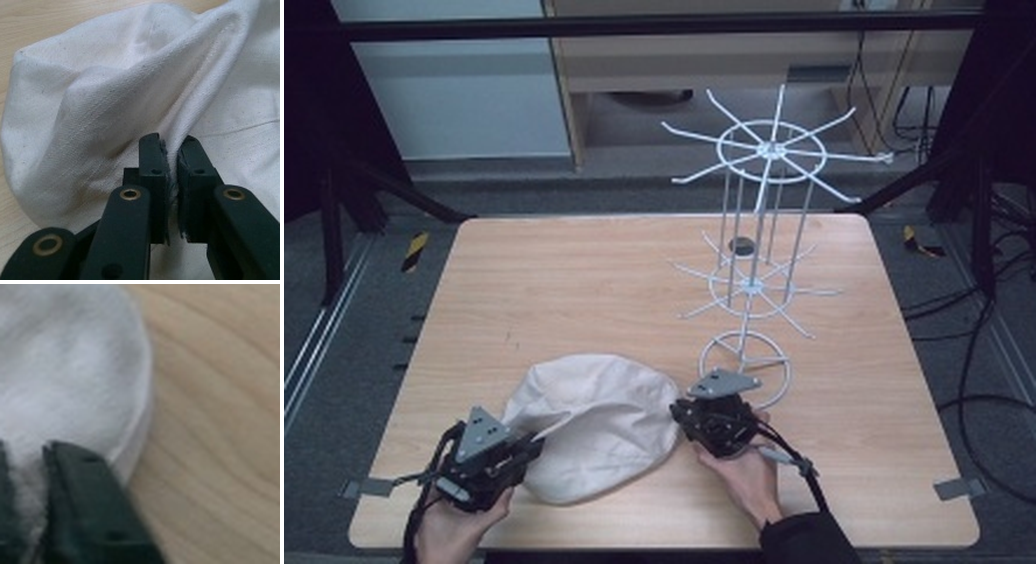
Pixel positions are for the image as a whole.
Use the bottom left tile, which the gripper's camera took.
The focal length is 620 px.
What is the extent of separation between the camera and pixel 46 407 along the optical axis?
0.121 meters

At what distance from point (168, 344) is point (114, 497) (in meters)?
0.095

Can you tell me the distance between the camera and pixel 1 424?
0.115 meters

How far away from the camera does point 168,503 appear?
0.147 metres

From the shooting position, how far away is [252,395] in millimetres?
170

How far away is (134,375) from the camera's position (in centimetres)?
13.8

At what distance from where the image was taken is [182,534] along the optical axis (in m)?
0.143

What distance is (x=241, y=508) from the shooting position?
0.489 ft

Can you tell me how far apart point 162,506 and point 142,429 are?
1.8cm

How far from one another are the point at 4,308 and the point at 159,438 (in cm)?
5.2

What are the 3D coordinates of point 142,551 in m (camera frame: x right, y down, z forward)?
(0.000, 0.015, 0.077)

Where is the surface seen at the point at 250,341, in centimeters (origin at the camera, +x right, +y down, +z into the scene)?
(2.8, -2.2, 18.1)

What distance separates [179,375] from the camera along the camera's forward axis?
0.170 m

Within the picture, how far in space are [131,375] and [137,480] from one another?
0.027 m

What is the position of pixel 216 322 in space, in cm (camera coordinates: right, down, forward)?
(2.0, -2.8, 18.3)

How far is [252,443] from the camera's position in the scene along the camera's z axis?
161 mm
